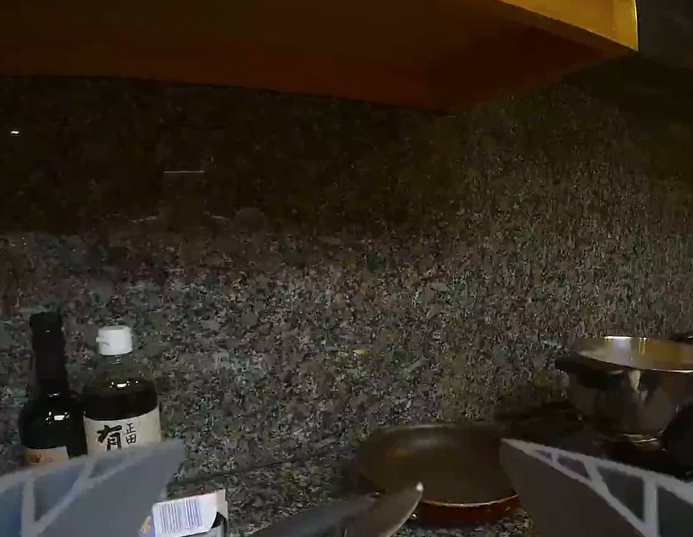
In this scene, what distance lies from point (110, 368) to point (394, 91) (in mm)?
454

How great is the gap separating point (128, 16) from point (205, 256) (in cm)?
25.3

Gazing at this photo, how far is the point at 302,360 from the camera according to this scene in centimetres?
60.1

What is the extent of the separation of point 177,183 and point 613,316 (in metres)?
0.79

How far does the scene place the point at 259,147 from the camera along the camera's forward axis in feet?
1.85

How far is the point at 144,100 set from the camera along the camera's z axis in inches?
19.91

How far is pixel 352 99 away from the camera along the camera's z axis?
607mm

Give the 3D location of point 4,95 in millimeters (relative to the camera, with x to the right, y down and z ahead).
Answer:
(-338, -177, 444)

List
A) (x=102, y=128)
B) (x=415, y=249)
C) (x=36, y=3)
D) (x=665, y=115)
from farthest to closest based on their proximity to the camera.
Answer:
1. (x=665, y=115)
2. (x=415, y=249)
3. (x=102, y=128)
4. (x=36, y=3)

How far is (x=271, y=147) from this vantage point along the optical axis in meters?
0.57

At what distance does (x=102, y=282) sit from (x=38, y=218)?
9.0 centimetres

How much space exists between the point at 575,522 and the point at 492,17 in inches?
18.17

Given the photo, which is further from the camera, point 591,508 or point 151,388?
point 151,388

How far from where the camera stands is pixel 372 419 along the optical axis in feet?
2.14

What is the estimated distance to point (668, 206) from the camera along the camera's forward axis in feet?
3.08

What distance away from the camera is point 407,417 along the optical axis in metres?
0.68

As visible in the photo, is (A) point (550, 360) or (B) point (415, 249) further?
(A) point (550, 360)

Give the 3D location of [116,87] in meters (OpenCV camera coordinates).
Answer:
(-0.239, -0.192, 0.493)

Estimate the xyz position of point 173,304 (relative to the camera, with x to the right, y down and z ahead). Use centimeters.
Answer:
(-19.1, 3.8, 52.8)

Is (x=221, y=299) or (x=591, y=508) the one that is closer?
(x=591, y=508)

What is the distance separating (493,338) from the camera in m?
0.74

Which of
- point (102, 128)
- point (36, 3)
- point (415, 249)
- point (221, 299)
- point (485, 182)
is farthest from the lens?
point (485, 182)

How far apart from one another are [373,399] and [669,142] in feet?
2.62
